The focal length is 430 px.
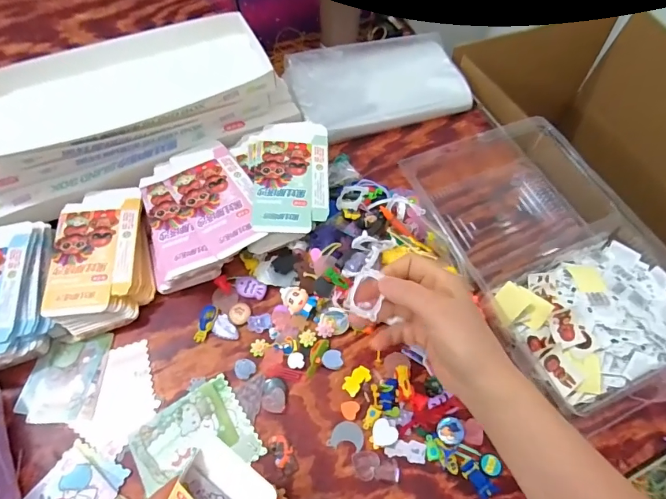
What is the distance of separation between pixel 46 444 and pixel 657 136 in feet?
3.309

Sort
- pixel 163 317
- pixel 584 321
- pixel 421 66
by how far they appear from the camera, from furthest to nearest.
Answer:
pixel 421 66 → pixel 163 317 → pixel 584 321

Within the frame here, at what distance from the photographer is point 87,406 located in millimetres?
411

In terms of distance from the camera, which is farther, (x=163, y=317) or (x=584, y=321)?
(x=163, y=317)

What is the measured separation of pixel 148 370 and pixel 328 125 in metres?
0.370

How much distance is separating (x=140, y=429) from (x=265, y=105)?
1.263ft

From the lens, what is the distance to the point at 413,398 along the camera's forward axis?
413mm

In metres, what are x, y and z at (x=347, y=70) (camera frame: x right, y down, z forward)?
(0.022, -0.264, 0.626)

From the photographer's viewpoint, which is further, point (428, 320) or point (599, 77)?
point (599, 77)

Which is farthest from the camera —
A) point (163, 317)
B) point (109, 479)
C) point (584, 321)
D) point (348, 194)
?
point (348, 194)

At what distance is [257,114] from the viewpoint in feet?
1.798

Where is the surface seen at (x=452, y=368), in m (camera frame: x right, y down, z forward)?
(0.089, 0.089, 0.316)

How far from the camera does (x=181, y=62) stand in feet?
1.838

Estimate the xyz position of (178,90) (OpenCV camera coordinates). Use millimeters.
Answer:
(-208, -214, 574)

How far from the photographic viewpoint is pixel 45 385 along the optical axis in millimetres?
420

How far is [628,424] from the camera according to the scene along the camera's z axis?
42.0cm

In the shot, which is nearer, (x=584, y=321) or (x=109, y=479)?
(x=109, y=479)

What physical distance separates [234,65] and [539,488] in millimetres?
568

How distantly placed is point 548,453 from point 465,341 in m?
0.090

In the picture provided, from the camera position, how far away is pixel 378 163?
0.573 m

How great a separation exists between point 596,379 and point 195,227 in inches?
16.52

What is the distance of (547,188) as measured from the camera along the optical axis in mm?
555

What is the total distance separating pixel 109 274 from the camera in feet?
1.441
